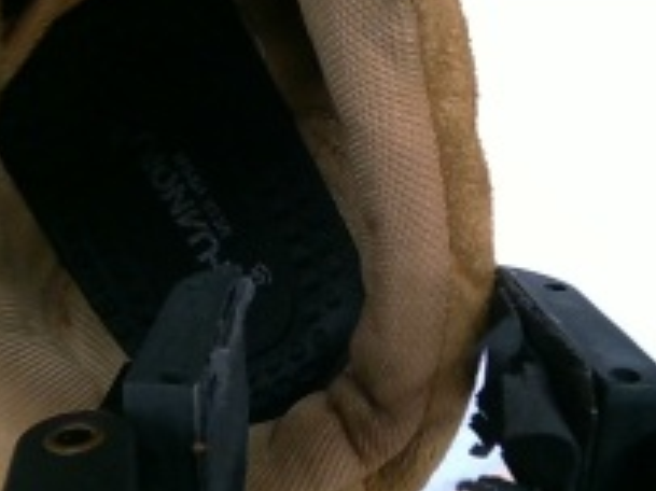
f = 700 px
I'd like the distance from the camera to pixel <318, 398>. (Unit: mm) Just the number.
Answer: 96
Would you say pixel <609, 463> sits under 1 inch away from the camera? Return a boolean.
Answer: False
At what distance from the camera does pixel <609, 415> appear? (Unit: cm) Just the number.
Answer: 7.4
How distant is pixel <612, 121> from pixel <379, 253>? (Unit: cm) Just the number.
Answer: 17.8
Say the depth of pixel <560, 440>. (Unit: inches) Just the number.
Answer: 3.1
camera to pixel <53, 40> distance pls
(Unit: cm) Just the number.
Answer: 18.0
